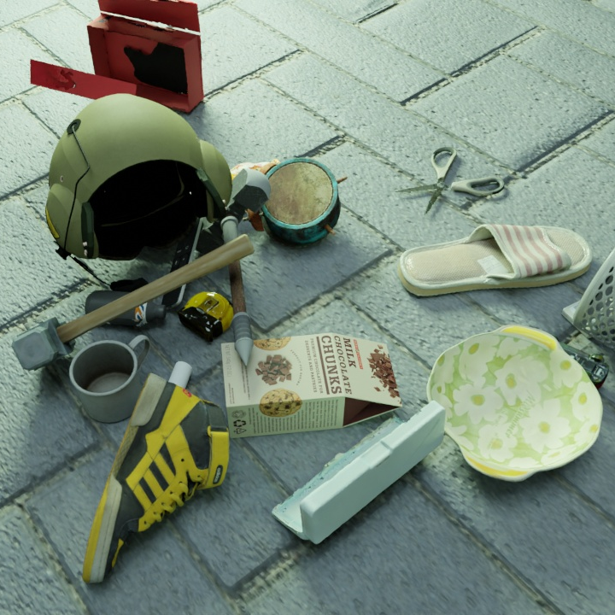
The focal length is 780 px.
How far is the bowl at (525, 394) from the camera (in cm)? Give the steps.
Edge pixels: (482, 333), (553, 469)
Actual size parallel to the image plane ≈ 17.9 cm
Size in the image = √((553 - 482)² + (469 - 333)²) = 153 px
Depth = focal length · actual size / size in the image = 780 · 17.9 / 153 = 91.3 cm
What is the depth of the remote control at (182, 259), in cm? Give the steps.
Edge pixels: (197, 218), (170, 309)
Actual size parallel to the image plane ≈ 13.5 cm
Size in the image = √((197 - 170)² + (309 - 218)²) = 95 px
Depth = focal length · actual size / size in the image = 780 · 13.5 / 95 = 110.8 cm
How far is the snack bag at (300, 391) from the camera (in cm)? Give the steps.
Edge pixels: (224, 392), (395, 375)
Actual size parallel to the image plane ≈ 20.9 cm
Size in the image = √((395 - 224)² + (392 - 375)²) = 172 px
Depth = focal length · actual size / size in the image = 780 · 20.9 / 172 = 94.8 cm
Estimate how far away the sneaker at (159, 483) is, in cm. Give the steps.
Edge pixels: (173, 382), (96, 583)
Actual size parallel to the image plane ≈ 24.1 cm
Size in the image = √((173 - 96)² + (583 - 382)²) = 215 px
Depth = focal length · actual size / size in the image = 780 · 24.1 / 215 = 87.4 cm
